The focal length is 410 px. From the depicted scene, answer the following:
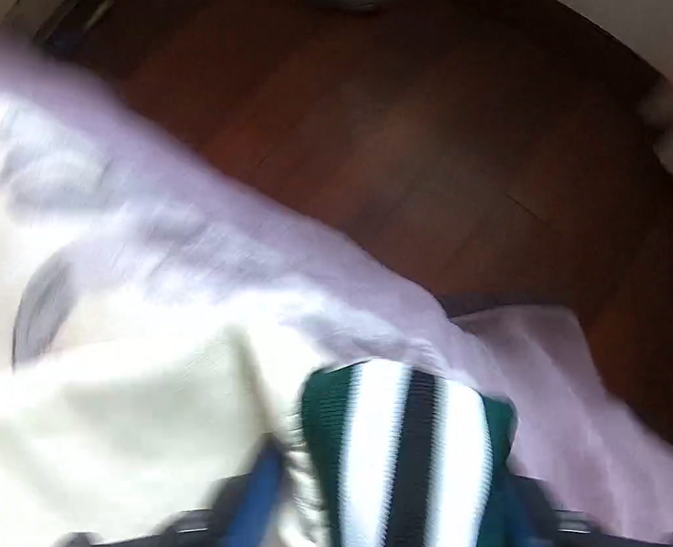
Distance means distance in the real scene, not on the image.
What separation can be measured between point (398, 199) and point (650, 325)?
0.368 meters

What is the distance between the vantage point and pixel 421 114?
0.502m

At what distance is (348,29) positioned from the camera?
0.548 metres

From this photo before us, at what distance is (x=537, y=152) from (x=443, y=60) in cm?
18.8

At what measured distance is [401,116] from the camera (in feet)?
1.660

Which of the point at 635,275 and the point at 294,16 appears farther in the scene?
the point at 294,16

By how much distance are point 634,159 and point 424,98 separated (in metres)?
0.311

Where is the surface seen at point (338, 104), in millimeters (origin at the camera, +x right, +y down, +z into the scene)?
(-3, -234, 525)

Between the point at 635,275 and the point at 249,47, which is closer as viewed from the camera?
the point at 635,275

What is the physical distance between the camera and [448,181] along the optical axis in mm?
481

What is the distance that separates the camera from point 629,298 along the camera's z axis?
41.5cm

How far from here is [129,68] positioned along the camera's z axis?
0.636 metres

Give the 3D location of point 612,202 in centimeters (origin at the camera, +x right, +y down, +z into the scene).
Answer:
(35.7, -10.9, 43.9)

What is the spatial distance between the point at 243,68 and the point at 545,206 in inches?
19.10

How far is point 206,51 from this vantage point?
0.595 m

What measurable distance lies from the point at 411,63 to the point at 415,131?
4.71 inches

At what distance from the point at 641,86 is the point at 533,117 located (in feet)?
0.732

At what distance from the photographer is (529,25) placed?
1.650 ft

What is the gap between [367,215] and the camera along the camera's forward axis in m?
0.490

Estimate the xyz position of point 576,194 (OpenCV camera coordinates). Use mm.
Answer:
(303, -113, 449)
